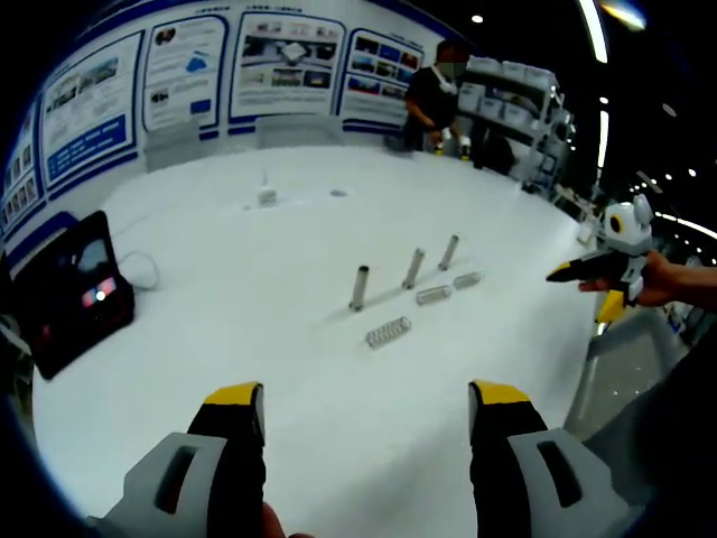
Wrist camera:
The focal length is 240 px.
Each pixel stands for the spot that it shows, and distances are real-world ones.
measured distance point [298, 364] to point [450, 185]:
32 inches.
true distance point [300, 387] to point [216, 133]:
83 inches.
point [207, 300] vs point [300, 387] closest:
Point [300, 387].
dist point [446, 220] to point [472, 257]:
6 inches.
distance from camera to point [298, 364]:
8 inches.
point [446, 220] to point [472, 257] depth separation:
4 inches.
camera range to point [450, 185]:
31 inches.
